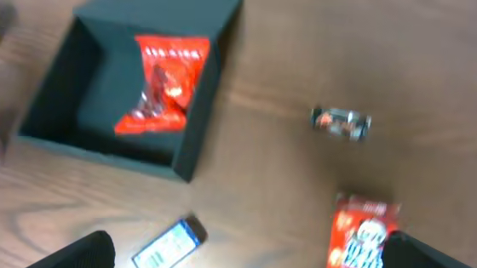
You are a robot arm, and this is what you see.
gripper approach offset of the red bag @ (x=175, y=55)	325 mm.
Image-frame vertical shift to point the jaws at the red bag @ (x=175, y=55)	Up.
the red bag @ (x=175, y=55) lateral side relative to the gripper	Left.
